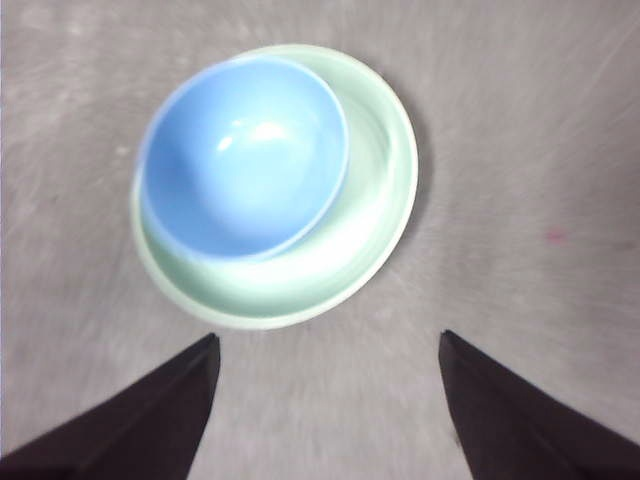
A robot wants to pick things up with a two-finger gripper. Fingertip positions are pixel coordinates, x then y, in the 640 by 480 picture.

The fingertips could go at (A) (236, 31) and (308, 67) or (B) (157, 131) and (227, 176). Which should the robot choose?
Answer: B

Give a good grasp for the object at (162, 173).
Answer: [[284, 153], [325, 69]]

